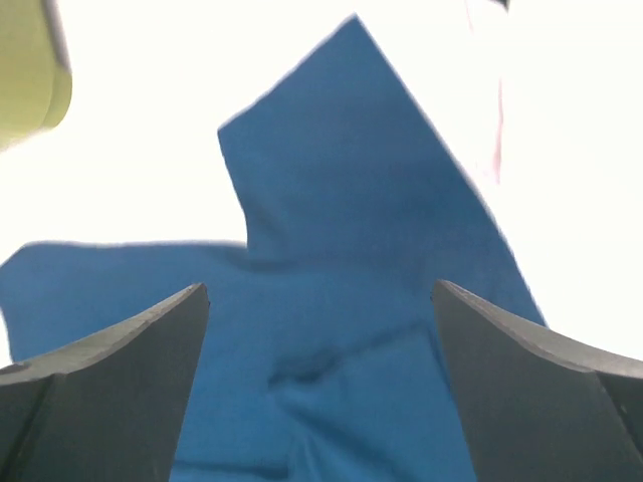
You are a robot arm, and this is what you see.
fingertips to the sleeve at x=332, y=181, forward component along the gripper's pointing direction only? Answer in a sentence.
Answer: For the fingertips to be even with the sleeve at x=332, y=181, the arm must advance 17.0 cm.
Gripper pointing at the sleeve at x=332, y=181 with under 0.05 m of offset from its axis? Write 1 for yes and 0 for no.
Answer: 0
